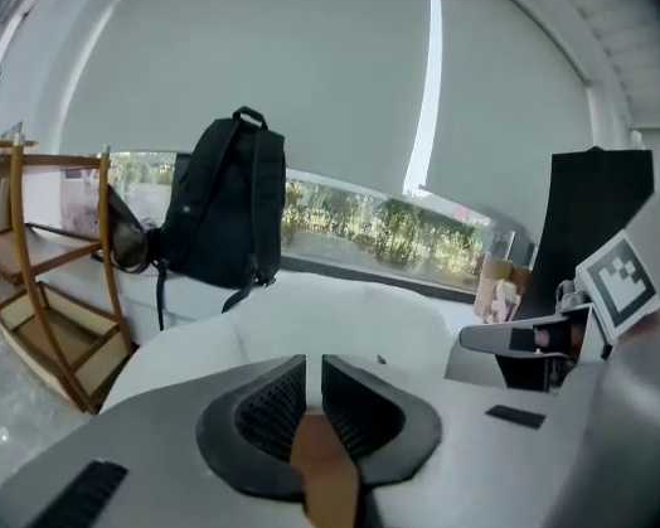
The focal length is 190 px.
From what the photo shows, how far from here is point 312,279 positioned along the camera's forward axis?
13.83 inches

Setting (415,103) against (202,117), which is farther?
(415,103)

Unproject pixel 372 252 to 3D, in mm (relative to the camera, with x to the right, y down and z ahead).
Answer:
(259, -69, 1154)

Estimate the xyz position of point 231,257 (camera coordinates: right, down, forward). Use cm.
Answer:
(-25.3, -1.6, 44.8)

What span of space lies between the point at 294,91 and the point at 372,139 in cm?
30.7

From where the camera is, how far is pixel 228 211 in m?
0.449

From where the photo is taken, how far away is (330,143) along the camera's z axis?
0.565 meters

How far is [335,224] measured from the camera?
108.3cm

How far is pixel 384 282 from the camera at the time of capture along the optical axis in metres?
0.771

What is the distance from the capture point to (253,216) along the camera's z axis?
0.463m

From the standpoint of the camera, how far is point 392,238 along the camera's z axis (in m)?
1.098

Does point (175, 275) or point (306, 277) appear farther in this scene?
point (175, 275)

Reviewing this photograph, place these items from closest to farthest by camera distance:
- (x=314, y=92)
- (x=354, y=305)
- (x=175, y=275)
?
(x=354, y=305), (x=175, y=275), (x=314, y=92)

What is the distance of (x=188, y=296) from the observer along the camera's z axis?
42.2 cm

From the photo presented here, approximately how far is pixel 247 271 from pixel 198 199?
0.229 metres

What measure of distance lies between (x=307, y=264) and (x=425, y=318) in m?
0.456

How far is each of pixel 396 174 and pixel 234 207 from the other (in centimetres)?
54.8

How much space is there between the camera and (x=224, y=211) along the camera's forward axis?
0.444 meters

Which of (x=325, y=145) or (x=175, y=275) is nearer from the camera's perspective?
(x=175, y=275)

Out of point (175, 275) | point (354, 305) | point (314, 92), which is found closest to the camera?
point (354, 305)

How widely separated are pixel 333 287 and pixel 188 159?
64.9cm

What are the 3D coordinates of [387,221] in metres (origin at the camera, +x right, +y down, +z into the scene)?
(0.334, -0.247, 1.073)

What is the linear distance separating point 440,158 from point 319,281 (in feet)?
2.050
